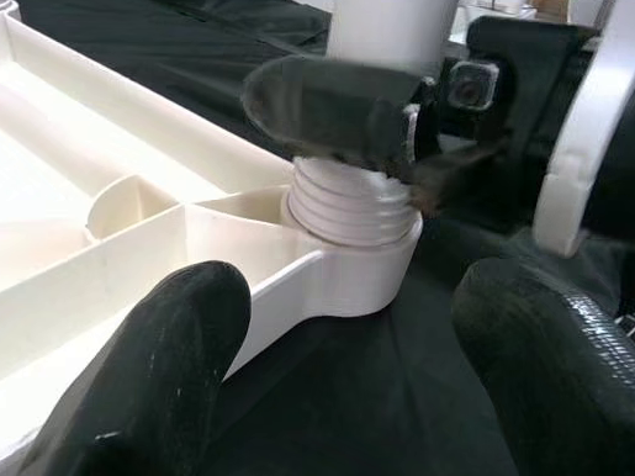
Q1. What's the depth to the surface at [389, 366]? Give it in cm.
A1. 17.4 cm

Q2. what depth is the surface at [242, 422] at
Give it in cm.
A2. 15.0 cm

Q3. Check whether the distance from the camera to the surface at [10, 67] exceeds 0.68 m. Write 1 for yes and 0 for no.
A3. 0

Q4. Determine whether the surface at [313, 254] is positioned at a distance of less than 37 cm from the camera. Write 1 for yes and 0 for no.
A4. 1

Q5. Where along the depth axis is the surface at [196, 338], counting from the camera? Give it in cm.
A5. 7.4 cm

